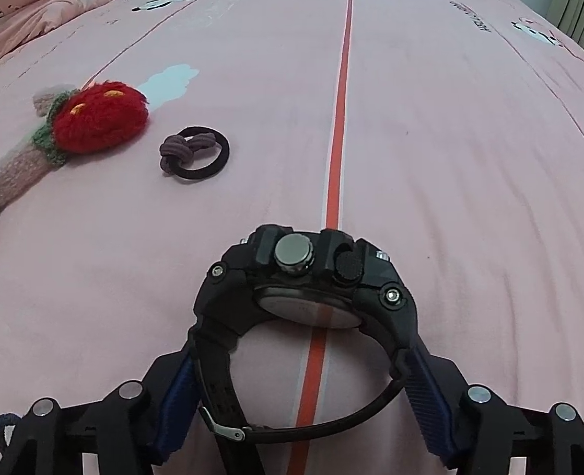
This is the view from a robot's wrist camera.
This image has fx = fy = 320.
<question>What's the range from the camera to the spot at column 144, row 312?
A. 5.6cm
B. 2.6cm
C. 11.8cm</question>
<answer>C</answer>
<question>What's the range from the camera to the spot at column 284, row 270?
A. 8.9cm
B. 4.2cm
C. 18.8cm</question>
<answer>A</answer>
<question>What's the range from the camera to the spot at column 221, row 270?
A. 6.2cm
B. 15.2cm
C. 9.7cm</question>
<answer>C</answer>
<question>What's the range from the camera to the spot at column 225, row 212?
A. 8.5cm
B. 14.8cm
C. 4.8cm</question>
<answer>B</answer>
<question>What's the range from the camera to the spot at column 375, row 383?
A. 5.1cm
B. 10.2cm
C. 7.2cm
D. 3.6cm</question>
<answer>B</answer>
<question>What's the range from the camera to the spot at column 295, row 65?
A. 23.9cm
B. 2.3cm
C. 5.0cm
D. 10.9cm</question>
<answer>A</answer>
